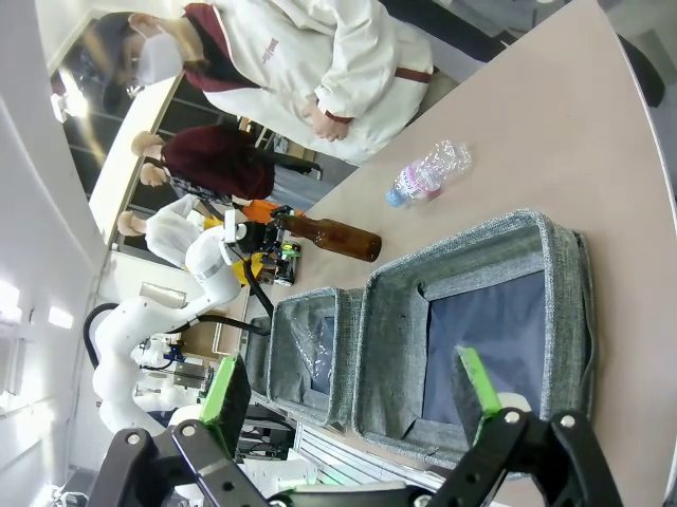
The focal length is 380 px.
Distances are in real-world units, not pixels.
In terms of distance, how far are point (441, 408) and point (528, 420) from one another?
0.377 m

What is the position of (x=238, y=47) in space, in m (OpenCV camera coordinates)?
(-0.213, -0.452, 0.708)

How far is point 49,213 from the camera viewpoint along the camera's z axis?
277.7 cm

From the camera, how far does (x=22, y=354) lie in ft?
8.112

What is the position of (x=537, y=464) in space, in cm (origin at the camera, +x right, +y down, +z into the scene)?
(5.8, 6.0, 9.1)

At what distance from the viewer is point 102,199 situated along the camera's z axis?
5010 mm

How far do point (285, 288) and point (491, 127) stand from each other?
833mm

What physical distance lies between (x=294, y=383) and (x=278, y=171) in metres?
1.797

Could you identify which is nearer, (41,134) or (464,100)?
(464,100)

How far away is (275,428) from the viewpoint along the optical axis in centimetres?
237.7

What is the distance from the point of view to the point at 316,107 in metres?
0.777

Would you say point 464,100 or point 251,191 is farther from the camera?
point 251,191

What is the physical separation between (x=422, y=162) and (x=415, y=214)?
0.331ft

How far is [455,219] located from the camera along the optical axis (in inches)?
20.47

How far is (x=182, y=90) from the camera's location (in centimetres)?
471.7

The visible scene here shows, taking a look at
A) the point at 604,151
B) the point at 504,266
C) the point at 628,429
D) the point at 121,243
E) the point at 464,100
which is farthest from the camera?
the point at 121,243

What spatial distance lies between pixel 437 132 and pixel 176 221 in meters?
2.447

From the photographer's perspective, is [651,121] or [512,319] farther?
[512,319]

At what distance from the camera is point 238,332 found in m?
2.328

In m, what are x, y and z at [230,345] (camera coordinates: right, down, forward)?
(-0.715, 0.559, 2.404)

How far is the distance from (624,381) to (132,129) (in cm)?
589.4

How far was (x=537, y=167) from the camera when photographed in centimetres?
39.7

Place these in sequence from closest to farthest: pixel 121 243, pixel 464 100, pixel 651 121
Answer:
1. pixel 651 121
2. pixel 464 100
3. pixel 121 243
